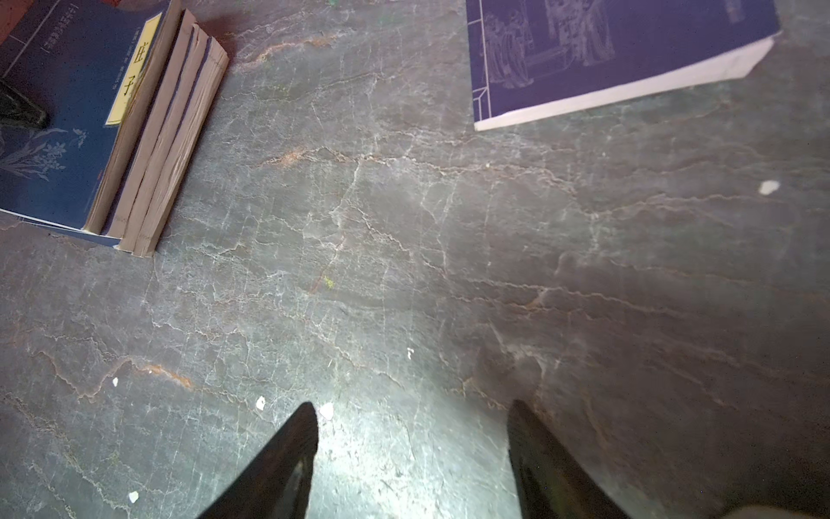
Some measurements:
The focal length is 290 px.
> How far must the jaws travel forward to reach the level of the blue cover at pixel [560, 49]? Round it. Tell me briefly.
About 14 cm along the axis.
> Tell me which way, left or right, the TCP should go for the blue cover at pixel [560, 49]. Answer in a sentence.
It's right for the blue cover at pixel [560, 49].
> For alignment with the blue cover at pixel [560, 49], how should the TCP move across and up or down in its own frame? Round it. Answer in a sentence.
Move 8 cm right and 11 cm up.
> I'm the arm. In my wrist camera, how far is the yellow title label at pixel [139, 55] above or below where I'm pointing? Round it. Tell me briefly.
Just 12 cm up.
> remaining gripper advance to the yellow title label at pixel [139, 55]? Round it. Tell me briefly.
Still 21 cm.
